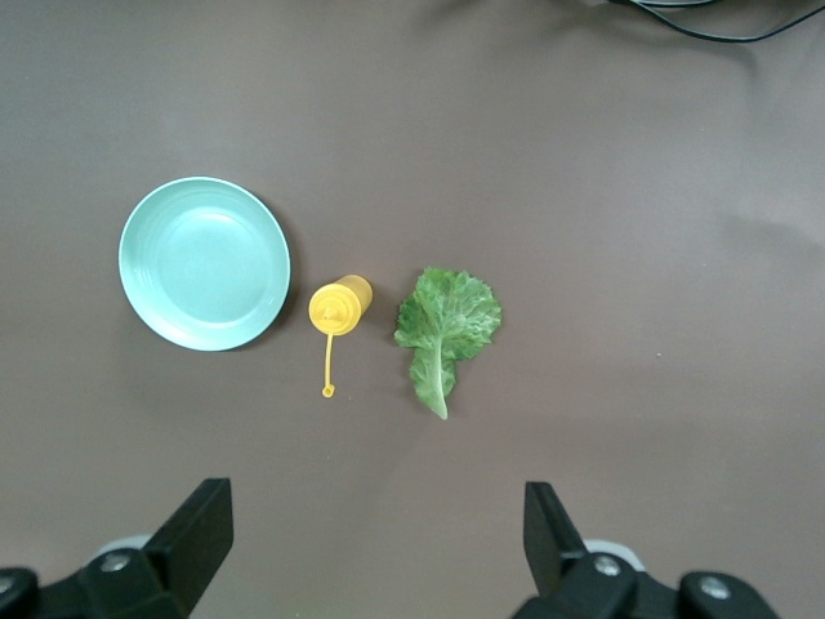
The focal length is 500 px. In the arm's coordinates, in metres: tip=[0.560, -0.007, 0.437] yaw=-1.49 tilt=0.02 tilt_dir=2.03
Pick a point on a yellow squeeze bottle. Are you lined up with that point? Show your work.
Yellow squeeze bottle: pixel (339, 303)
Spot straight below the gripper: (411, 316)
Offset right in the picture: about -0.061 m
Offset up in the picture: about 0.032 m
Picture right, in the arm's axes = (cos(yaw), sin(yaw)) = (cos(-1.49), sin(-1.49)) = (0.081, -0.997)
Picture up, in the arm's axes = (-sin(yaw), cos(yaw)) = (0.997, 0.081)
Move = offset right * picture right + offset up * picture up = -0.061 * (0.081, -0.997) + 0.032 * (0.997, 0.081) = (0.027, 0.063) m
Target = tip + move = (0.560, -0.007) + (0.027, 0.063) = (0.587, 0.056) m
Length of the move = sqrt(0.027^2 + 0.063^2) = 0.069 m
Lined up (within 0.02 m)? 0.069 >= 0.02, so no
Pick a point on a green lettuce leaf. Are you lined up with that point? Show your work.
Green lettuce leaf: pixel (451, 315)
Spot straight below the gripper: (411, 316)
Offset right in the picture: about 0.047 m
Offset up in the picture: about 0.003 m
Picture right, in the arm's axes = (cos(yaw), sin(yaw)) = (cos(-1.49), sin(-1.49)) = (0.081, -0.997)
Picture up, in the arm's axes = (-sin(yaw), cos(yaw)) = (0.997, 0.081)
Move = offset right * picture right + offset up * picture up = 0.047 * (0.081, -0.997) + 0.003 * (0.997, 0.081) = (0.007, -0.047) m
Target = tip + move = (0.560, -0.007) + (0.007, -0.047) = (0.567, -0.054) m
Length of the move = sqrt(0.007^2 + (-0.047)^2) = 0.048 m
Lined up (within 0.02 m)? 0.048 >= 0.02, so no
